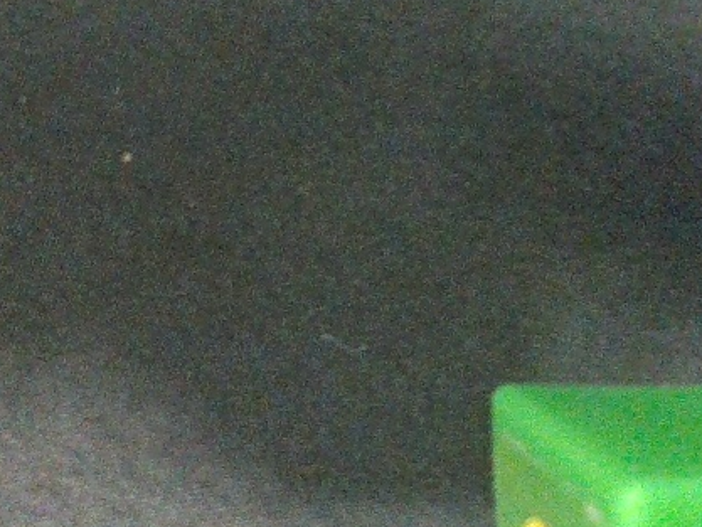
Please tell me the depth of the spot at <327, 248> as seen from the camera.
=> About 13cm.
Need depth of the spot at <21, 5> from the camera.
=> About 13cm.
Say how far the spot at <483, 123> is from the spot at <473, 455>.
=> About 4cm.
Where along the depth axis is the spot at <473, 455>, counting from the camera?
=> About 13cm.
distance camera the spot at <483, 123>
=> About 13cm.
Guess how far the spot at <41, 403> is from the lens.
=> About 13cm.
Is the gap between the camera and the spot at <452, 194> smaller than 24cm?
=> Yes.
